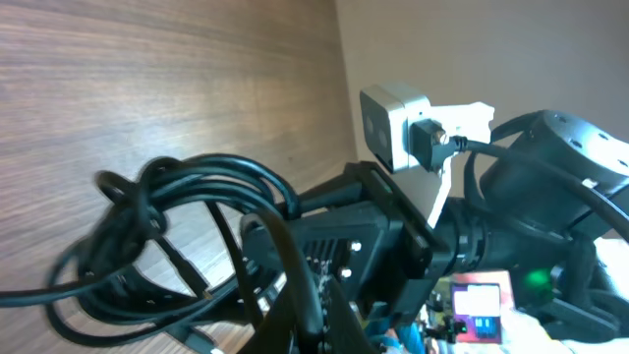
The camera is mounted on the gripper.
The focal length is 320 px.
<question>Which would the camera see as farther away: the surface at x=279, y=307 or the surface at x=530, y=202? Tell me briefly.</question>
<answer>Probably the surface at x=530, y=202.</answer>
<question>Tell me how far into the scene the surface at x=531, y=74 sits, measured from the camera. Tell me briefly.</question>
<answer>Roughly 28.6 inches.</answer>
<question>Estimate how far the surface at x=199, y=236 lies from the surface at x=387, y=121 in the physical scene. Tell me briefly.</question>
<answer>Around 11.4 inches.</answer>
<question>Distance of the surface at x=199, y=236 from the lens? Tell me briefly.</question>
<answer>I'd say 14.7 inches.</answer>
